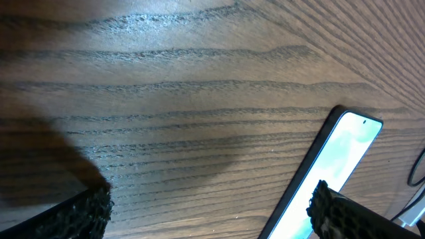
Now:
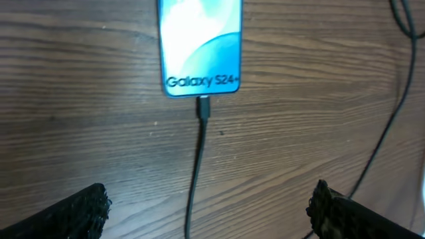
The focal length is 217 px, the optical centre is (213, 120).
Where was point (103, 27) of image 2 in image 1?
[237, 217]
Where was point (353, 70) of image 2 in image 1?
hidden
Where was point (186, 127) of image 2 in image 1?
out of view
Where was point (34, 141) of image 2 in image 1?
out of view
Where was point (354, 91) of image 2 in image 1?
hidden
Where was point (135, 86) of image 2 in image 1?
out of view
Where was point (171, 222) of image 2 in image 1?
out of view
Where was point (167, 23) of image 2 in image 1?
[286, 213]
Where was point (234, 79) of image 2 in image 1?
out of view
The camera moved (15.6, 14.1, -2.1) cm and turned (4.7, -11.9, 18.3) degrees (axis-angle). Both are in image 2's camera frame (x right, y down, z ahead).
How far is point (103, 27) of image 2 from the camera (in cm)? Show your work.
Match in image 1: (237, 217)
Lens distortion: small
Without the rotation = (237, 217) rotated by (-4.7, 11.9, -18.3) degrees = (322, 224)
Parallax in x = 322 − 103 = 219 px
Pixels from centre = 322 − 213 = 109 px
Depth = (focal length × move right − pixels from centre × move ahead) / parallax = (217 × 15.6 − 109 × (-2.1)) / 219 = (3385.2 − (-228.9)) / 219 = 3614.1 / 219 = 16.5 cm
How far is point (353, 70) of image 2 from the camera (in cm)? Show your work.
Match in image 1: hidden, so can't triangulate
Estimated depth ≈ 28.9 cm
